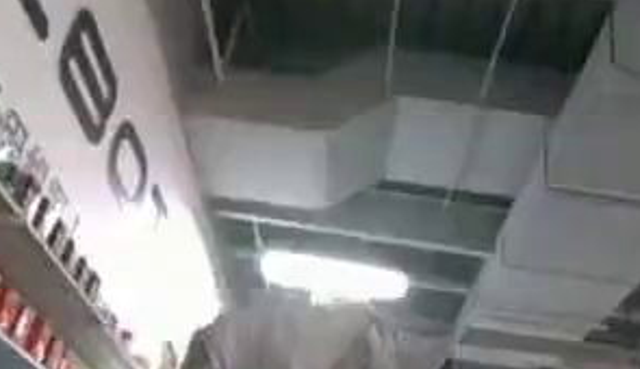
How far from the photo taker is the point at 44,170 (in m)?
0.28

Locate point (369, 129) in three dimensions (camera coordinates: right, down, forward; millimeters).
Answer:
(33, -36, 466)

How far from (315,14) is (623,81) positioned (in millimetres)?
224

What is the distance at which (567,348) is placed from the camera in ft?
2.22

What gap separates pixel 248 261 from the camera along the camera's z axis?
67.0 centimetres

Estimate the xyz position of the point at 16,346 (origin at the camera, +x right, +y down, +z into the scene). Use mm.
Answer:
(-89, 47, 204)

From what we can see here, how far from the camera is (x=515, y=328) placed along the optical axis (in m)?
0.65

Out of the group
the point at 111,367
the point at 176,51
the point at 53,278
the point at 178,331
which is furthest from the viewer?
the point at 178,331

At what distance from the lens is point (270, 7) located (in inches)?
19.28

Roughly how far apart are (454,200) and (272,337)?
18.50 inches

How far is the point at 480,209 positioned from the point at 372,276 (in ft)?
0.39

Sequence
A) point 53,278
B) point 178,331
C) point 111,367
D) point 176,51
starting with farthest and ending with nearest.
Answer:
point 178,331, point 176,51, point 111,367, point 53,278

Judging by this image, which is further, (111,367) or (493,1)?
(493,1)

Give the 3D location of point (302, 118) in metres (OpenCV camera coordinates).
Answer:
(-0.011, -0.041, 0.441)

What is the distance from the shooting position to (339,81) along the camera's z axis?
45.5cm

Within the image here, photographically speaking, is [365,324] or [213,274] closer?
[365,324]

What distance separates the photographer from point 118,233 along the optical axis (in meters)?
0.37

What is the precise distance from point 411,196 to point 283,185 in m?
0.14

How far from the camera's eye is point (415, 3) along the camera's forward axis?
470 millimetres

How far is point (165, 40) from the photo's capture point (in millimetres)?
387

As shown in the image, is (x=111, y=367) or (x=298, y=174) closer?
(x=111, y=367)

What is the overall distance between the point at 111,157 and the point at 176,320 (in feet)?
0.66

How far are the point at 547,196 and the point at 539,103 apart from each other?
0.195 feet
